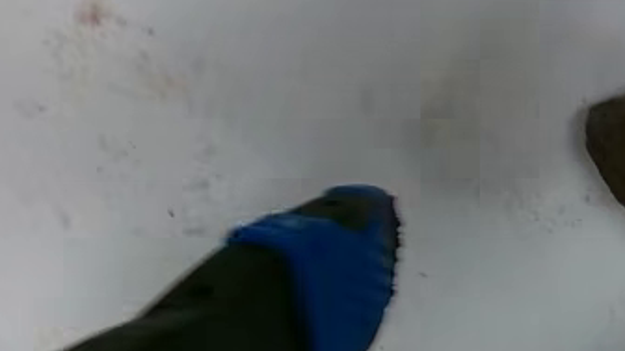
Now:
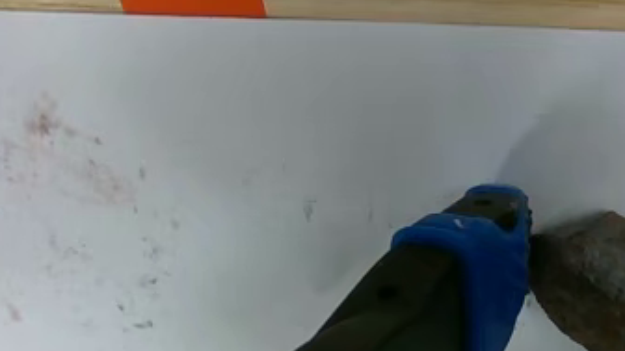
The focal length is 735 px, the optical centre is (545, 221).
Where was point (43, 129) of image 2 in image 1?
[95, 19]
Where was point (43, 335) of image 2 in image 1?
[94, 242]
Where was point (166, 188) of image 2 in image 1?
[219, 84]
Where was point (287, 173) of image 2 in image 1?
[342, 67]
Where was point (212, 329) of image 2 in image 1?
hidden
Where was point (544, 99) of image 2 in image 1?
out of view
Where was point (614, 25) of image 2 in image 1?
out of view
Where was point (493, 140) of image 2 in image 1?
[552, 28]
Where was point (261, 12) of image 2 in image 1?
out of view
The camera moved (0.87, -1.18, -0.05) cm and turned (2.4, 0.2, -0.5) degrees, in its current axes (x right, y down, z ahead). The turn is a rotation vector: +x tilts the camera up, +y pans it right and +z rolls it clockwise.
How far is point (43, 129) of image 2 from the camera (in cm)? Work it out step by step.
In image 1: (95, 19)
Lens distortion: too large to triangulate
Depth by eye ≈ 10.9 cm
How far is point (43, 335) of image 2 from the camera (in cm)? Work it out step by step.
In image 1: (94, 242)
Lens distortion: too large to triangulate
Depth by eye ≈ 12.8 cm
